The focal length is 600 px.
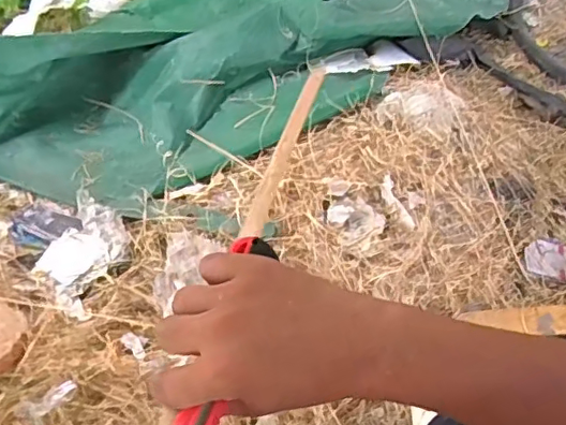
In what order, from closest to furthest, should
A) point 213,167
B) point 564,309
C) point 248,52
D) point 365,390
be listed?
point 365,390 → point 564,309 → point 213,167 → point 248,52

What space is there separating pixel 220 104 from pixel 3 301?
47.9cm

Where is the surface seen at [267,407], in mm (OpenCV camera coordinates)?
(-8, 103, 318)

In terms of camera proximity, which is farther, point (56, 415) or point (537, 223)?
point (537, 223)

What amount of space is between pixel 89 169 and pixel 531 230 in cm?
74.1

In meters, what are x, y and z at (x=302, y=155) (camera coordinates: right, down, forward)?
(0.036, -0.095, 1.023)

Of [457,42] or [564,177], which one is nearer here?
[564,177]

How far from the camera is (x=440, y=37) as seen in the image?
3.778 ft

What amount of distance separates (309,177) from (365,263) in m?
0.188

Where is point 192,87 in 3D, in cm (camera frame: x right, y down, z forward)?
(-15.5, -21.8, 110.7)

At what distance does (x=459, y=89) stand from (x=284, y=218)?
0.444 meters

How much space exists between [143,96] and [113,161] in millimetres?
145

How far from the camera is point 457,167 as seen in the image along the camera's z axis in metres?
0.978

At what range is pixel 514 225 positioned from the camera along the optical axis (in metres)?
0.924

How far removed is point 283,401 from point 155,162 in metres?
0.770

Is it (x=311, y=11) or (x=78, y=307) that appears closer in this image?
(x=78, y=307)

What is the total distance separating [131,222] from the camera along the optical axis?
3.251ft

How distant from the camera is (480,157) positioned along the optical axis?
0.985 meters

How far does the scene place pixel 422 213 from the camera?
935 mm

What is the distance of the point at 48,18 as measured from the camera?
1.234m

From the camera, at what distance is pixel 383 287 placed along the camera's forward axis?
0.872 metres

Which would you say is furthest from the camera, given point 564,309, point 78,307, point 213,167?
point 213,167

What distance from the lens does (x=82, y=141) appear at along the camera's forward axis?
3.688 ft
